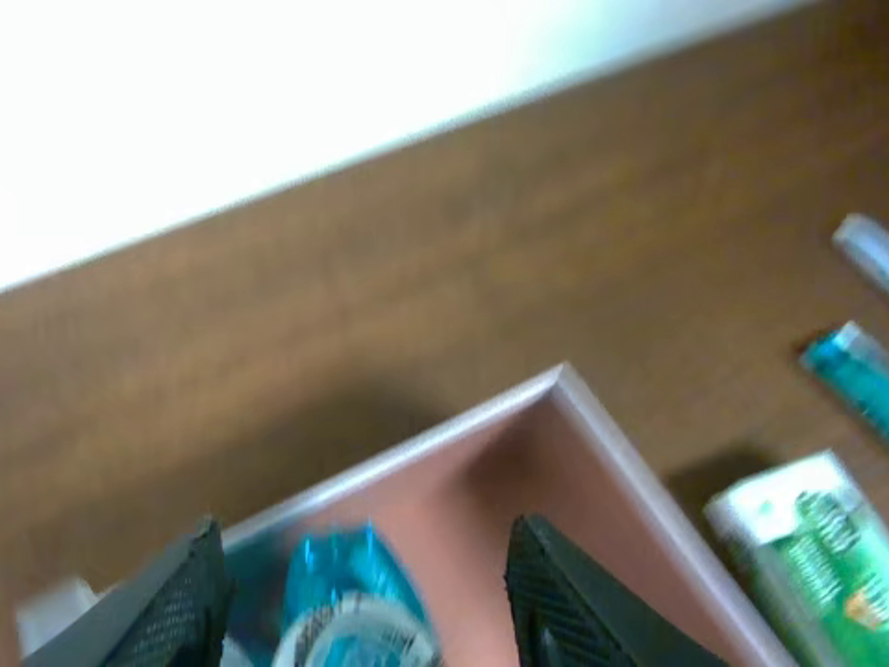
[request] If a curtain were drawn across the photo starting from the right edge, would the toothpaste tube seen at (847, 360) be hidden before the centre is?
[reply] yes
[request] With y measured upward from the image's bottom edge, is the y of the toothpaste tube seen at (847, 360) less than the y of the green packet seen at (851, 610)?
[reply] no
